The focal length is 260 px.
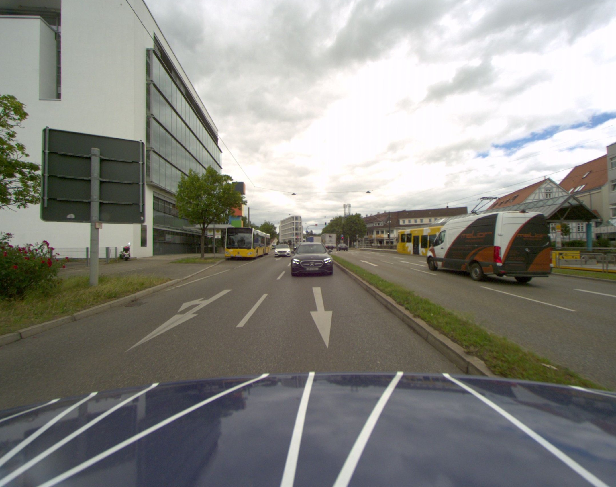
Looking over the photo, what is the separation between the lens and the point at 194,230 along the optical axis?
39031 millimetres

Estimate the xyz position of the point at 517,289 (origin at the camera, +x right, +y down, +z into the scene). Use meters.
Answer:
(7.31, 1.60, 8.95)

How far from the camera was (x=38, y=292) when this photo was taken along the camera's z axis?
23.1 feet

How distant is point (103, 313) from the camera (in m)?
6.32

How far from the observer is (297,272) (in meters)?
11.2

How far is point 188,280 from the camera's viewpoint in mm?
11856

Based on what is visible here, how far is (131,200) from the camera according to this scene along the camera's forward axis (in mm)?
9426

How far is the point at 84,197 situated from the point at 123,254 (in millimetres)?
12764

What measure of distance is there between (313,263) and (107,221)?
7581 mm

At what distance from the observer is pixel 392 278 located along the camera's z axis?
1119 cm

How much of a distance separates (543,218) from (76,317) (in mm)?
12677

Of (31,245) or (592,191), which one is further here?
(592,191)

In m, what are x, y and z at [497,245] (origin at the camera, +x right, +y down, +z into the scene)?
(6.52, 0.06, 8.84)

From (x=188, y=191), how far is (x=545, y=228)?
20.0 m

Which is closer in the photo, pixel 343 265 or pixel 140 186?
pixel 140 186

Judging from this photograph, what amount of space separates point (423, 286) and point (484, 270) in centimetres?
236

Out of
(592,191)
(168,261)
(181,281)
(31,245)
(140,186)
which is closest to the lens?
(140,186)

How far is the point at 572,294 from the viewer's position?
8249 mm

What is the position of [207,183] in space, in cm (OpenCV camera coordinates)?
(-824, -493, 2167)

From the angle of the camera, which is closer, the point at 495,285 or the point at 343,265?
the point at 495,285

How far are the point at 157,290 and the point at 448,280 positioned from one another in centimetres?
1107

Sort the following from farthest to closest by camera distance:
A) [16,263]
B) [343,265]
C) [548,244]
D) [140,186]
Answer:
1. [343,265]
2. [140,186]
3. [548,244]
4. [16,263]

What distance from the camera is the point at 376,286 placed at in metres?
8.18
